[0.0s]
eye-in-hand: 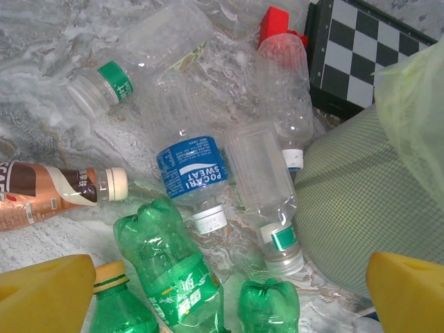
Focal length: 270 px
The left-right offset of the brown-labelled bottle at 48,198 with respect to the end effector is 151 mm left.
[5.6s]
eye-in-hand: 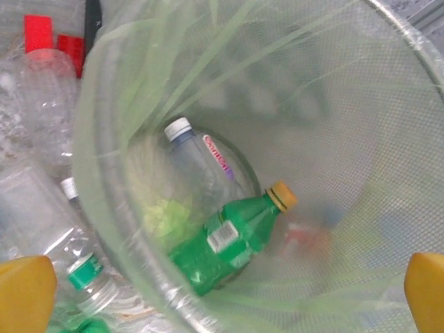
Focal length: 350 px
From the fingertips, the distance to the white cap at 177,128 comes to 341 mm.
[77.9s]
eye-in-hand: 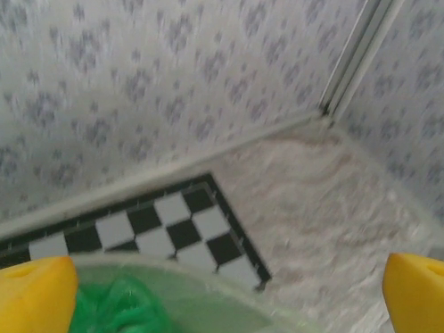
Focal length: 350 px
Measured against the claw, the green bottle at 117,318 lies left.
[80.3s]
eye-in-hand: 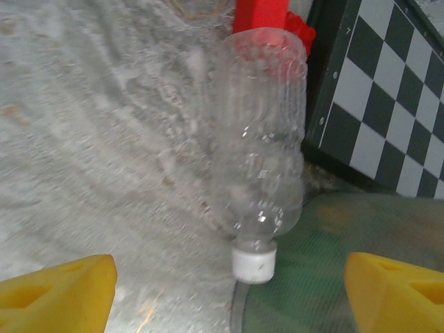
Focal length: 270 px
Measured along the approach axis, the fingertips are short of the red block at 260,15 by 151 mm.
